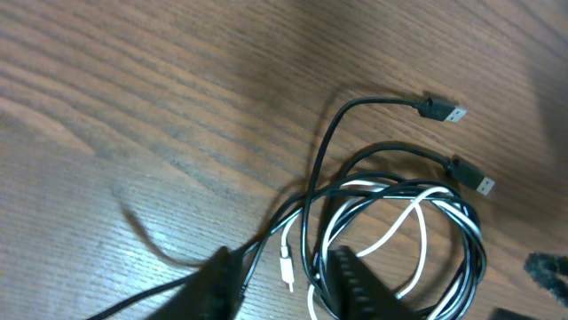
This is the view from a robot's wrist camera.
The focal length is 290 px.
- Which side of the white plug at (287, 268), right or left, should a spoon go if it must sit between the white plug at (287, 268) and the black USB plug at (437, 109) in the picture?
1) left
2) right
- 2
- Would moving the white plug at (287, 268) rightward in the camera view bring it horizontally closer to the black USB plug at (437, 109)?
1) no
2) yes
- 2
